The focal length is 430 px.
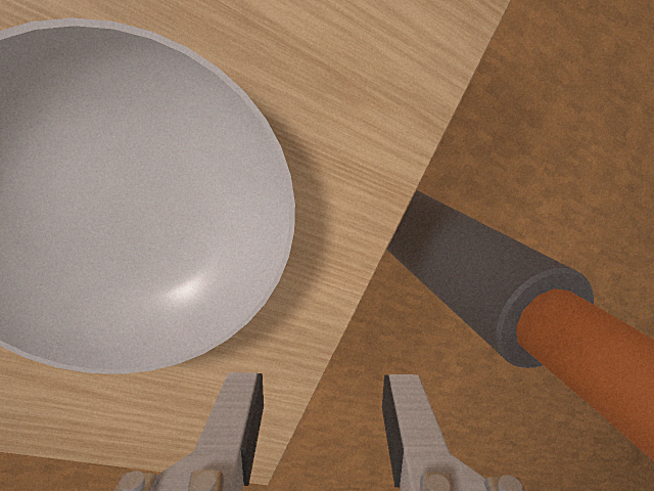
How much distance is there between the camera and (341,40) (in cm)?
24.5

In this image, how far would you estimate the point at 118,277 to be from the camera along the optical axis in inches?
10.05

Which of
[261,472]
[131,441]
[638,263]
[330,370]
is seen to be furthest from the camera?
[638,263]

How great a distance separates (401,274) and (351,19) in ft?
3.101

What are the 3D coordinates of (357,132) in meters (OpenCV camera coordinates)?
(0.019, -0.070, 0.266)

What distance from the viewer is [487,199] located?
3.723 feet

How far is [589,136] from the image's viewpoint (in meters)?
1.147

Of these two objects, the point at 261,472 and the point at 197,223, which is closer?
the point at 197,223

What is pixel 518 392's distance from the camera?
56.02 inches

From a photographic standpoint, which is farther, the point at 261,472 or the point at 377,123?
the point at 261,472

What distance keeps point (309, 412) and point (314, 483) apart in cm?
27.8

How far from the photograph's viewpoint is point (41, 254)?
0.237 meters

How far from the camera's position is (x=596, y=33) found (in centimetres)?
104.9

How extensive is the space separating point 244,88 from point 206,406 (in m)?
0.219

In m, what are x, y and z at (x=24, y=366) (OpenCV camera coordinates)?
(-0.187, 0.075, 0.264)

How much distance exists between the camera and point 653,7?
106.4 cm

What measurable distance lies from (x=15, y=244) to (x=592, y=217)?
1388mm
